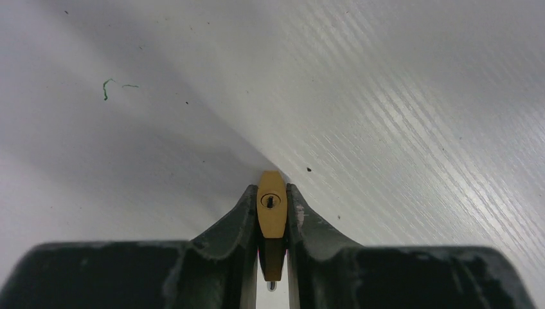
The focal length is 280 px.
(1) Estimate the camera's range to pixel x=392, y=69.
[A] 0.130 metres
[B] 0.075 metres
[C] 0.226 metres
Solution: [A]
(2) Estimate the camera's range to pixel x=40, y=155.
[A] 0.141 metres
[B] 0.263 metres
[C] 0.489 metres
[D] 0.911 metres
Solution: [A]
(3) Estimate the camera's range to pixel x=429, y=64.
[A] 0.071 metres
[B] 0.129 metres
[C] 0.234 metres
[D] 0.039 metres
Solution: [B]
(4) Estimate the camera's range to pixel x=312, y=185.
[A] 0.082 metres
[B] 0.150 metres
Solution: [B]
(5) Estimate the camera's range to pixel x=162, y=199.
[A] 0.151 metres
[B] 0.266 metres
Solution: [A]
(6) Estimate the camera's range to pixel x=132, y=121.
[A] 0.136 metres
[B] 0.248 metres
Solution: [A]
